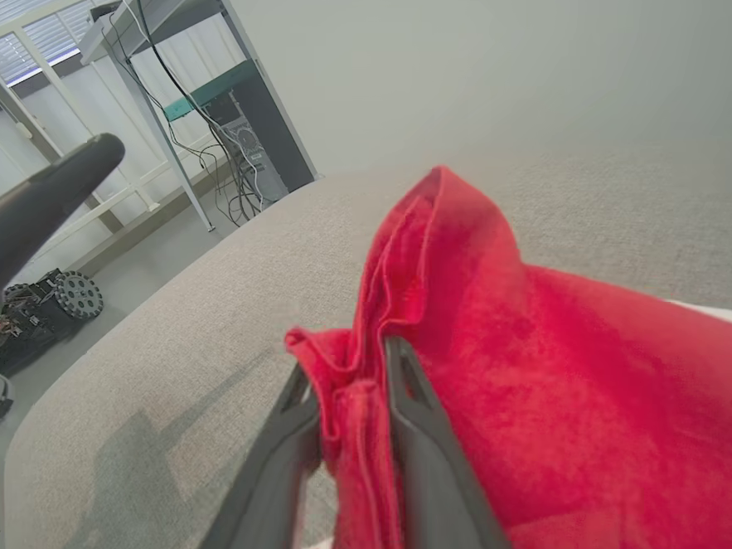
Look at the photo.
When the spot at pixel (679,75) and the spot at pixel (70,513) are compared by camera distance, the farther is the spot at pixel (679,75).
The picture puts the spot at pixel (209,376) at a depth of 27.8cm.
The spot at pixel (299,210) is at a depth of 51.4cm.
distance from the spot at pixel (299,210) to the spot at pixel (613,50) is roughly 41.1cm
